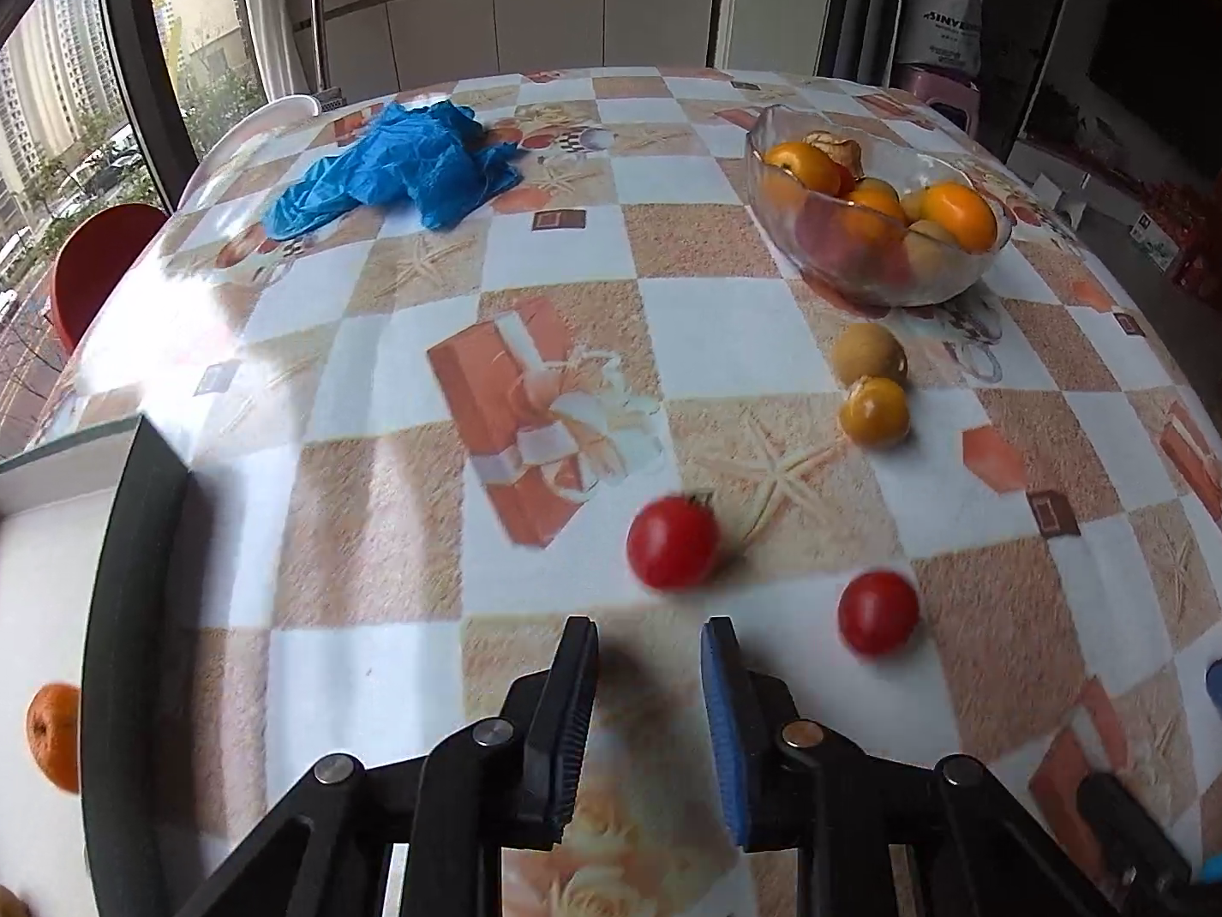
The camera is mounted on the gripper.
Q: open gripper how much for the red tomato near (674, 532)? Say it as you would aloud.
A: Two centimetres
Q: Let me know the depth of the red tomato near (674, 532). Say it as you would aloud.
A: Twelve centimetres
